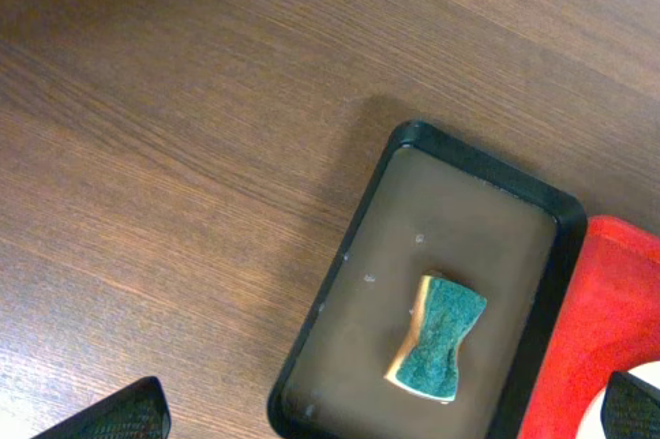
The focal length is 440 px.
Q: After mirroring the image left-to-right, is the sponge on the left or right side?
A: Left.
Q: Turning the photo upside down by flipping it top to bottom, on which side would the sponge appear, left or right?
A: Right.
